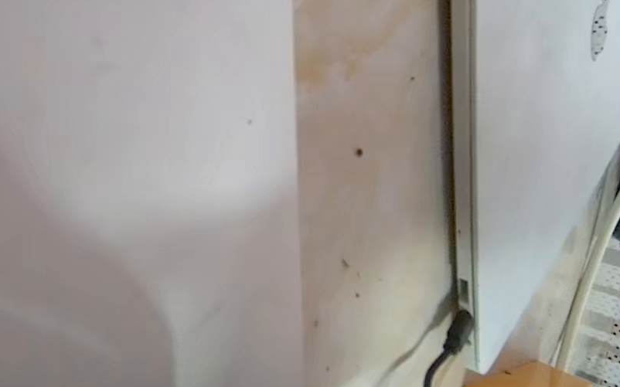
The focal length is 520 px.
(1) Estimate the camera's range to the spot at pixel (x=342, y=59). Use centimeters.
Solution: 14.6
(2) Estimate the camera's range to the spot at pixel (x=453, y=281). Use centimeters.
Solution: 25.0
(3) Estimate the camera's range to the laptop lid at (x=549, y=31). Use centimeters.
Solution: 25.3
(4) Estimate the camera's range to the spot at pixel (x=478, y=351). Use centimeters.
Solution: 26.5
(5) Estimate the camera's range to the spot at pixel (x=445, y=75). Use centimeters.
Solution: 20.2
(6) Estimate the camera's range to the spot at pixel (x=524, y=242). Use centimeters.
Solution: 28.2
